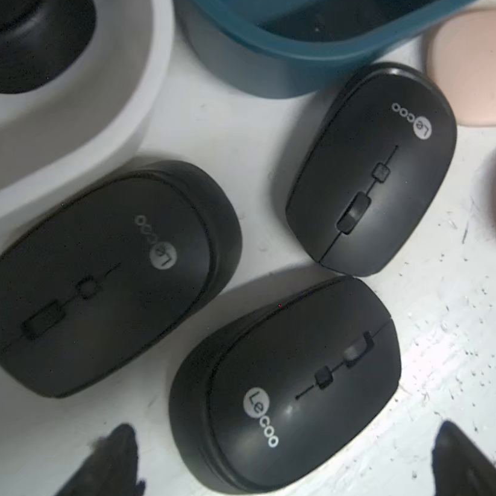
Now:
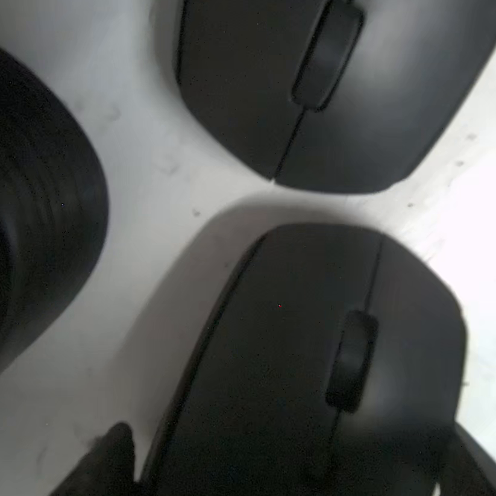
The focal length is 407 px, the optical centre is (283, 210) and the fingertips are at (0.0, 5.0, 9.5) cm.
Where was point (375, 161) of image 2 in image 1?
[365, 261]
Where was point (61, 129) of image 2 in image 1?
[232, 216]
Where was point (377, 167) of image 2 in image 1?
[366, 264]
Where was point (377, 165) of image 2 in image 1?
[366, 263]
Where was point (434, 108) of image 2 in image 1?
[393, 244]
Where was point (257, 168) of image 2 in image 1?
[313, 254]
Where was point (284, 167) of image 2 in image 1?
[326, 256]
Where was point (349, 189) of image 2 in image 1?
[352, 273]
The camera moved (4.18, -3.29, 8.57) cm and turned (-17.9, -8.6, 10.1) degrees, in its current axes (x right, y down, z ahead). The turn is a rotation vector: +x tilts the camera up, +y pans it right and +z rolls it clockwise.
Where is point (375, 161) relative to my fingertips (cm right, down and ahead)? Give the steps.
Same point in image 1: (365, 261)
Lens distortion: small
With the camera's turn undone = (365, 261) rotated by (17.9, 8.6, -10.1) degrees = (430, 111)
Shift in x = 430 − 375 = 55 px
Pixels from centre = 430 − 283 = 147 px
Depth = (focal length × move right − pixels from centre × move ahead) ÷ shift = (407 × 4.18 − 147 × 8.57) ÷ 55 = (1701.26 − 1259.79) ÷ 55 = 441.47 ÷ 55 = 8.0 cm
Right of the camera = (x − centre x) × depth ÷ focal length = (375 − 283) × 8.0 ÷ 407 = 1.8 cm
Down from the camera = (y − centre y) × depth ÷ focal length = (161 − 210) × 8.0 ÷ 407 = -1.0 cm
From the fingertips = (right, down, depth) − fingertips = (1.8, -1.0, 8.0) − (0.0, 5.0, 9.5) = (1.8, -6.0, -1.5) cm
Between the fingers? no
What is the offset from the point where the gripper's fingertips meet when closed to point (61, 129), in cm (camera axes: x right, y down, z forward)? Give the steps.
Same point in image 1: (232, 216)
Lens distortion: small
With the camera's turn undone = (232, 216) rotated by (17.9, 8.6, -10.1) degrees = (283, 90)
Shift in x = 283 − 61 = 222 px
Pixels from centre = 283 − 283 = 0 px
Depth = (focal length × move right − pixels from centre × move ahead) ÷ shift = (407 × 4.18 − 0 × 8.57) ÷ 222 = (1701.26 − 0) ÷ 222 = 1701.26 ÷ 222 = 7.7 cm
Right of the camera = (x − centre x) × depth ÷ focal length = (61 − 283) × 7.7 ÷ 407 = -4.2 cm
Down from the camera = (y − centre y) × depth ÷ focal length = (129 − 210) × 7.7 ÷ 407 = -1.5 cm
From the fingertips = (right, down, depth) − fingertips = (-4.2, -1.5, 7.7) − (0.0, 5.0, 9.5) = (-4.2, -6.5, -1.8) cm
Between the fingers? no
